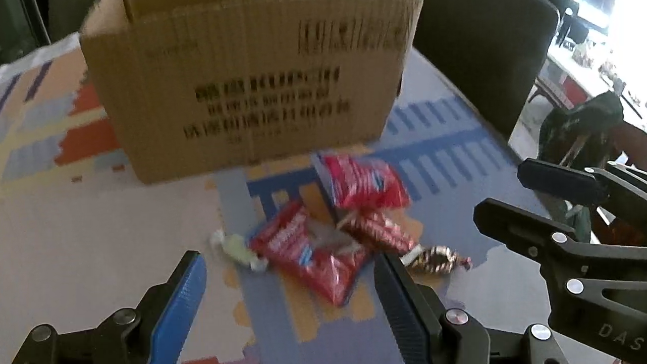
[INFO] length of the red pouch at pixel <312, 251>: 7 centimetres
